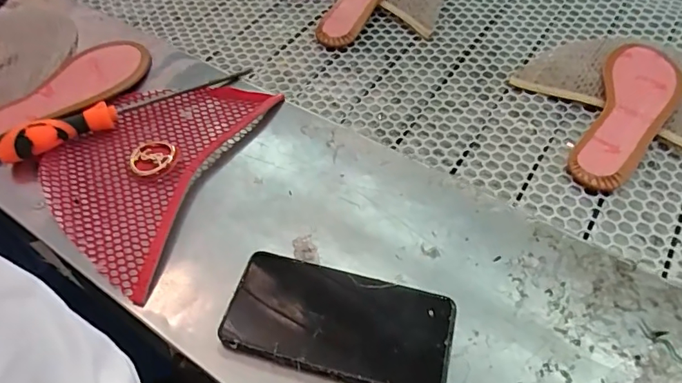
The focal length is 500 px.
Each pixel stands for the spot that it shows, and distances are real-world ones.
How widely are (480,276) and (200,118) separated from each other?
1.020ft

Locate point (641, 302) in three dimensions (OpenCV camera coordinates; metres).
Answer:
(0.223, 0.083, 0.378)

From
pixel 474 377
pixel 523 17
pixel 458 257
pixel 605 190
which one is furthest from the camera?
pixel 523 17

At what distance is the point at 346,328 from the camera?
14.51 inches

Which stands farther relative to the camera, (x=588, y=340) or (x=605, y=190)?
(x=605, y=190)

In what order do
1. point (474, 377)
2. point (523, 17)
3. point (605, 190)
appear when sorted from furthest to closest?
point (523, 17)
point (605, 190)
point (474, 377)

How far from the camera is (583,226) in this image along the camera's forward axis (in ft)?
1.475

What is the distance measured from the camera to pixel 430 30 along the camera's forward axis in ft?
2.012

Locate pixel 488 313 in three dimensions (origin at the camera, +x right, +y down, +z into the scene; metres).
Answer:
(0.111, 0.091, 0.381)

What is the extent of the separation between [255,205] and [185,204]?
0.062 meters

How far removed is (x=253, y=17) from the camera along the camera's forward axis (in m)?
0.643

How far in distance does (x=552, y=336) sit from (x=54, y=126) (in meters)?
0.465

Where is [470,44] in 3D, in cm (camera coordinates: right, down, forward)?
(15.7, -17.8, 59.6)

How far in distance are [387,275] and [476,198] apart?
10.6cm

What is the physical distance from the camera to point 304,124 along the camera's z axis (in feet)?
1.595

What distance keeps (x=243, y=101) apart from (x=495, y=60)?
297 mm

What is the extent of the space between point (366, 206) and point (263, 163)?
0.351 ft

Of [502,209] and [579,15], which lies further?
[579,15]

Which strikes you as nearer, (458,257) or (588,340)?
(588,340)

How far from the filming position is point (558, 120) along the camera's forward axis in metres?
0.525

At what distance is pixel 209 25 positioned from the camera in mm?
643

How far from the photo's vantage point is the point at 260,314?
0.376m

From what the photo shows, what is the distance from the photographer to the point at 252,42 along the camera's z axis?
1.993ft
